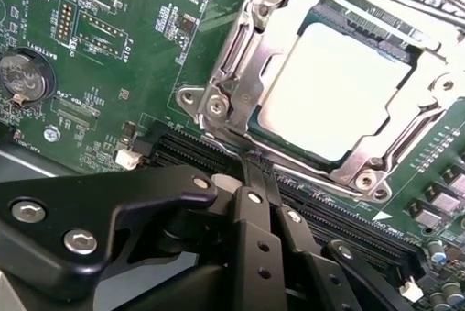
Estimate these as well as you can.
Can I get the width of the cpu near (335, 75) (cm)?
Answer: Approximately 4 cm
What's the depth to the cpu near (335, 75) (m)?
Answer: Approximately 0.13 m
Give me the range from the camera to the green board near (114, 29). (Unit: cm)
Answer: Approximately 14 cm
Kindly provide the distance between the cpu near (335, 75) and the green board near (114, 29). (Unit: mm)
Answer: Approximately 85 mm
